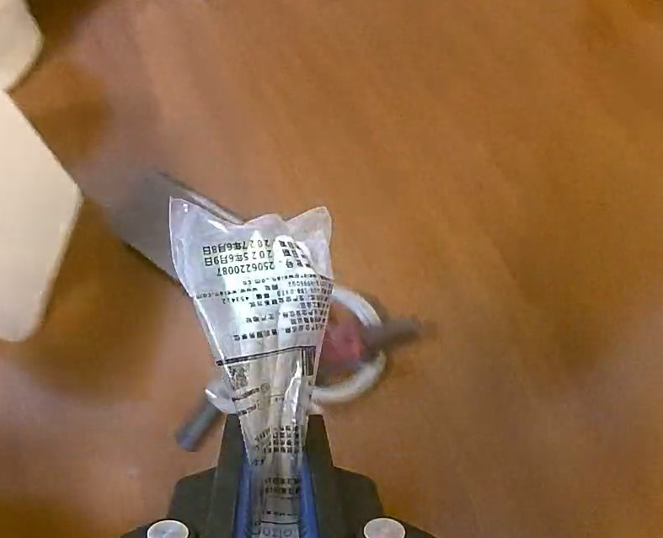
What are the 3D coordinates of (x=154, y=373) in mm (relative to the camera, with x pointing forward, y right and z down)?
(460, -164, 97)

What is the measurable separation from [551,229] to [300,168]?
0.262 metres

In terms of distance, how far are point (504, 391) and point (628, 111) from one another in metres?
0.374

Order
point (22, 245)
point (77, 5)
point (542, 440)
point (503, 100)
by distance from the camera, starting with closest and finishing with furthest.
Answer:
point (542, 440), point (22, 245), point (503, 100), point (77, 5)

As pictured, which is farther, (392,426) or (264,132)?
(264,132)

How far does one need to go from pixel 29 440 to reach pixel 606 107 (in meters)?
0.733

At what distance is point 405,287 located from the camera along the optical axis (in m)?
0.470

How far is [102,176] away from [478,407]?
0.481 meters

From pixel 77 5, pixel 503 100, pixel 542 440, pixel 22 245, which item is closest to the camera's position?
pixel 542 440

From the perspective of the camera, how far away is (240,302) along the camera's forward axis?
5.34 inches

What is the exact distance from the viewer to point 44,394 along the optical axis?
461 millimetres

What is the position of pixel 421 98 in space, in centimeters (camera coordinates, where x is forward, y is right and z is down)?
(56.2, 10.4, -19.2)

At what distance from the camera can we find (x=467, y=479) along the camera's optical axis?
15.47 inches

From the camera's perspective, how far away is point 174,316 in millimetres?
482

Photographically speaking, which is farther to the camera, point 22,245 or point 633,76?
point 633,76

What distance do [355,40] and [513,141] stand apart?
0.237 meters

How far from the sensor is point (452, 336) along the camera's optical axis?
1.465 ft

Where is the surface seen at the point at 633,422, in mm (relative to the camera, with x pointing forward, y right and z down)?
(390, 270, 128)

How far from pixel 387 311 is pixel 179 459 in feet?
0.744

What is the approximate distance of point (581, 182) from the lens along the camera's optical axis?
49.6 centimetres

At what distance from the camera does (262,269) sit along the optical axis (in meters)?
0.140

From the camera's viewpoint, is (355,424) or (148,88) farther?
(148,88)

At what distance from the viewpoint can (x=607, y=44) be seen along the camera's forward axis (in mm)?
578
